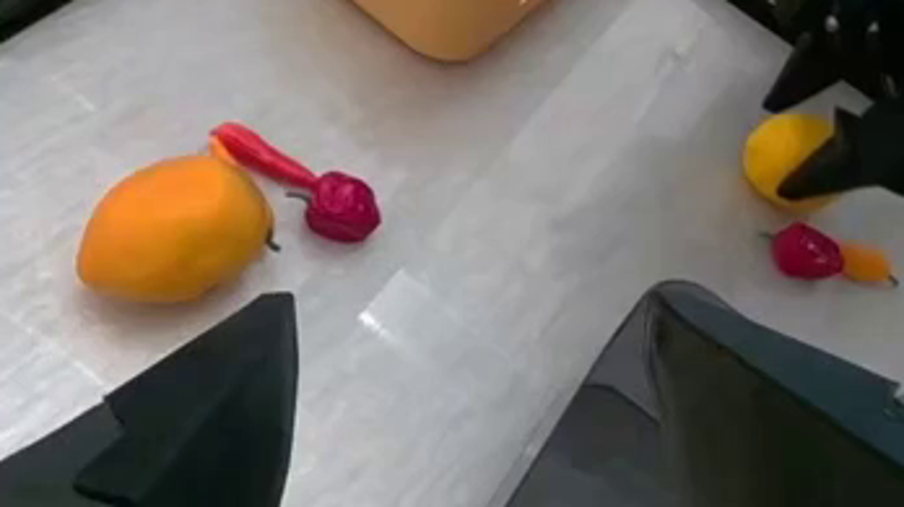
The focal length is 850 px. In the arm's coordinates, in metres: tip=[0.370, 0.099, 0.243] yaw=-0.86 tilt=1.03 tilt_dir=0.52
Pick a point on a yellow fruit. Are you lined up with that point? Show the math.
Yellow fruit: pixel (180, 227)
Where the gripper would land if it went straight down: below the picture
Offset right in the picture ≈ -0.038 m
Offset up in the picture ≈ 0.140 m
Picture right, in the arm's axes = (cos(yaw), sin(yaw)) = (cos(-0.86), sin(-0.86)) = (0.652, -0.758)
Picture up, in the arm's axes = (-sin(yaw), cos(yaw)) = (0.758, 0.652)
Move = offset right × picture right + offset up × picture up = -0.038 × (0.652, -0.758) + 0.140 × (0.758, 0.652) = (0.081, 0.120) m
Target = tip + move = (0.370, 0.099) + (0.081, 0.120) = (0.451, 0.219) m
Distance to move = √(0.081² + 0.120²) = 0.145 m
Lined up (within 0.02 m)? 0.145 ≥ 0.02, so no
